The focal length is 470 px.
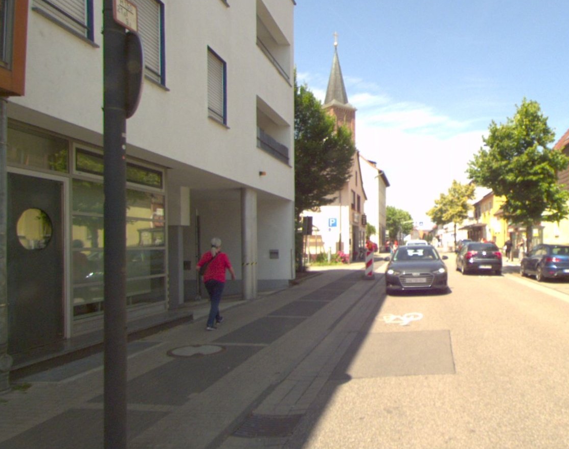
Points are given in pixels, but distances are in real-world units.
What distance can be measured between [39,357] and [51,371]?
0.72 meters

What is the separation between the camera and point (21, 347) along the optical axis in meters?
6.85

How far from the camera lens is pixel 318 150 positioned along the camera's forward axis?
1880 cm

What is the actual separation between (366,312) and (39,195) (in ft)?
22.3

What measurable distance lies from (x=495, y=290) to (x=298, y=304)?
6.16 m

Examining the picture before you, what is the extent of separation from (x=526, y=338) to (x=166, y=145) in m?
6.94

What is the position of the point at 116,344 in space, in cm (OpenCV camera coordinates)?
(-232, 181, 785)

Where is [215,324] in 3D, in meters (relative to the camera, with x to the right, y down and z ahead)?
(-1.09, 1.82, 9.00)

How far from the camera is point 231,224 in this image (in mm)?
17091

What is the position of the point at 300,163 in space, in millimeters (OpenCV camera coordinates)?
(888, -2366, 18741)

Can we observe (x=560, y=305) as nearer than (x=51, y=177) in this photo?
No

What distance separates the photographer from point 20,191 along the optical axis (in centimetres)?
694

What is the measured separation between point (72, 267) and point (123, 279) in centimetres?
123

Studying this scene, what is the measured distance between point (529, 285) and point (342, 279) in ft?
25.4

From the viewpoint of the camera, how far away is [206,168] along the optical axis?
10266 millimetres

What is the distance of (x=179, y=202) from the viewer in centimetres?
1316

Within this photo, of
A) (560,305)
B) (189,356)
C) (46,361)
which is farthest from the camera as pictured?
(560,305)

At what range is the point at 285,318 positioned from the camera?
34.0 feet

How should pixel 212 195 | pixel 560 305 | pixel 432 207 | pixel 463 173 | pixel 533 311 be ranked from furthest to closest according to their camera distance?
pixel 432 207, pixel 463 173, pixel 212 195, pixel 560 305, pixel 533 311

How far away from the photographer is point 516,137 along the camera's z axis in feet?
59.9

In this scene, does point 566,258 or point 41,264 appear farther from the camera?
point 566,258

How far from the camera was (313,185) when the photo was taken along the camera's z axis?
18.8 metres

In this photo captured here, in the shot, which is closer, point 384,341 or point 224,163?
point 384,341
